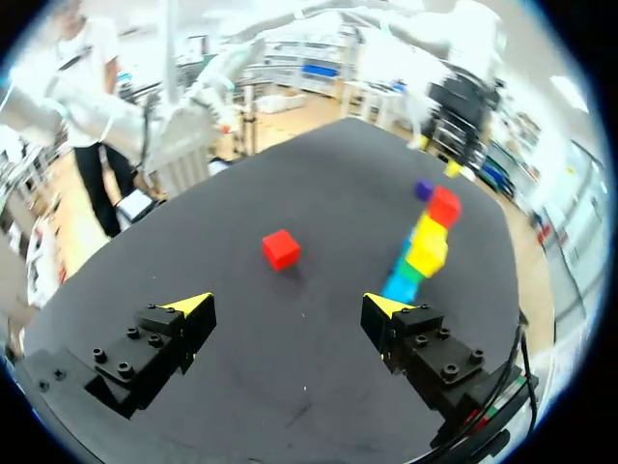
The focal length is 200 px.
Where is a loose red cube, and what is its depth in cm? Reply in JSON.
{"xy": [282, 248], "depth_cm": 22.2}
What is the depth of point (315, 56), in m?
3.48
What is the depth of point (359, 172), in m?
0.40
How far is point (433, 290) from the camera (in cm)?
23.0
